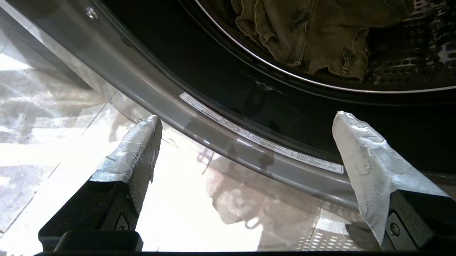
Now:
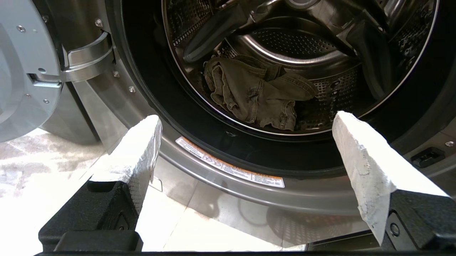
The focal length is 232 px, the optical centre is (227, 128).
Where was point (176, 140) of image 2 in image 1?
[180, 95]
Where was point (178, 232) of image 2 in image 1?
[198, 188]
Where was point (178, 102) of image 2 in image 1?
[175, 34]
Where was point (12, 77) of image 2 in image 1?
out of view
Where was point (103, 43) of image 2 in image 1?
out of view
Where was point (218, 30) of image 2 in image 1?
out of view
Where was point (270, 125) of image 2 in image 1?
[326, 69]
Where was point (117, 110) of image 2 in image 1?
[81, 51]
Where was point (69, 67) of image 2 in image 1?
out of view
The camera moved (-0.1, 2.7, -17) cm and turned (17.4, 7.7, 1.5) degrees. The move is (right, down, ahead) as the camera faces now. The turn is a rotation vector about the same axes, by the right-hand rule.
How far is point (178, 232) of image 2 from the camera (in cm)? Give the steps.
Same point in image 1: (198, 188)
Lens distortion: small
Without the rotation = (198, 188) rotated by (-17.4, -7.7, -1.5) degrees = (162, 277)
Disparity in y = 277 - 232 = 45 px
Pixels from centre = 277 - 128 = 149 px
Depth = (focal length * move down - pixels from centre * move ahead) / disparity = (232 * 2.7 - 149 * (-17)) / 45 = (626.4 - (-2533)) / 45 = 3159.4 / 45 = 70.2 cm
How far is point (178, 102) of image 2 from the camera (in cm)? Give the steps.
Same point in image 1: (175, 34)
Lens distortion: small
Without the rotation = (175, 34) rotated by (-17.4, -7.7, -1.5) degrees = (144, 109)
Disparity in x = 144 - 178 = -34 px
Pixels from centre = 144 - 227 = -83 px
Depth = (focal length * move right - pixels from centre * move ahead) / disparity = (232 * (-0.1) - (-83) * (-17)) / (-34) = (-23.2 - 1411) / (-34) = -1434.2 / (-34) = 42.2 cm
